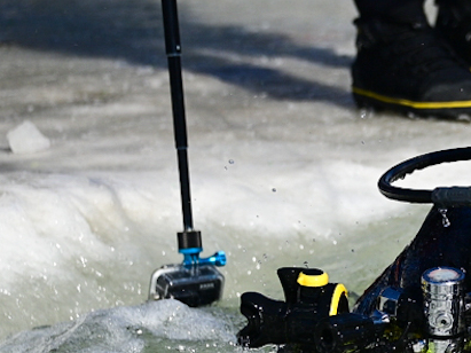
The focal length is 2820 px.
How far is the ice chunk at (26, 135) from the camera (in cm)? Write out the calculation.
Edge pixels: (7, 140), (49, 140)
Real span ≈ 13.7 cm
Span in pixels = 49 − 7 = 42 px
Depth = focal length × real span ÷ span in pixels = 2820 × 13.7 ÷ 42 = 919.9 cm
